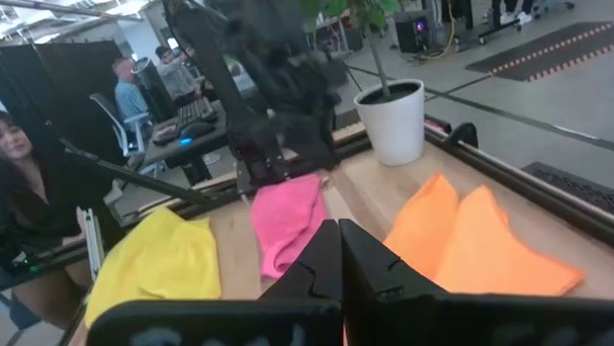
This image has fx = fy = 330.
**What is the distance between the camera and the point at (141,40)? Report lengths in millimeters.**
3939 millimeters

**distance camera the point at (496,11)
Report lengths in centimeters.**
443.9 centimeters

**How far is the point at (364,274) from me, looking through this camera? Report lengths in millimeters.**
72 millimeters

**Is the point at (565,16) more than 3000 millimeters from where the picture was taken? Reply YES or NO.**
YES

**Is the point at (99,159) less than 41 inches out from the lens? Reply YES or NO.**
YES

